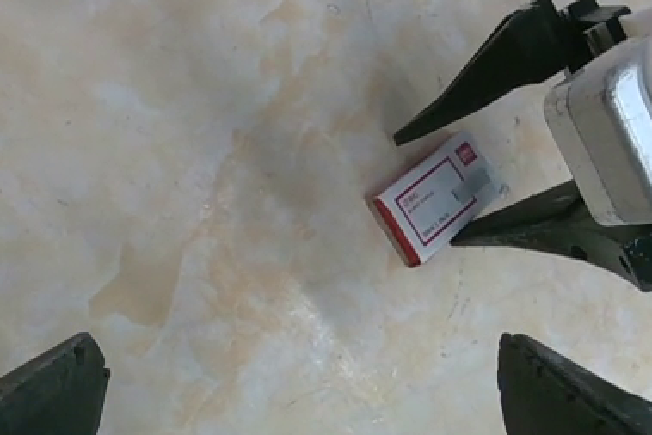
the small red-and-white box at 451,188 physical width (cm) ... 3.8
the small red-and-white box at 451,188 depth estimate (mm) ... 327
